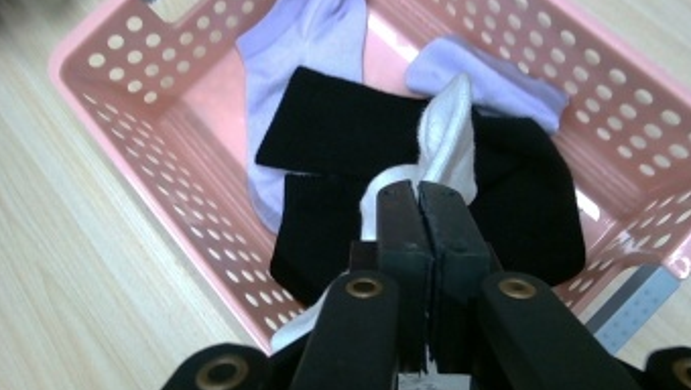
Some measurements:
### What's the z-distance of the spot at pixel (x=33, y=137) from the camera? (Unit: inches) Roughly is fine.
Approximately 14 in.

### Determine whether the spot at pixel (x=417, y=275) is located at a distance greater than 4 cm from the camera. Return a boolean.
true

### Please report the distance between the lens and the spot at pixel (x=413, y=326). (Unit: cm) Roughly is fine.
About 8 cm.

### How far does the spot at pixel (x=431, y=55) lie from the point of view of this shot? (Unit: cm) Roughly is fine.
27 cm from the camera.

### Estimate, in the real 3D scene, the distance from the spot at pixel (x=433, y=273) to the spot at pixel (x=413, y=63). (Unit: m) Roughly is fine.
Approximately 0.22 m.

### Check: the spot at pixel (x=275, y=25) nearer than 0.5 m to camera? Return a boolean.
true

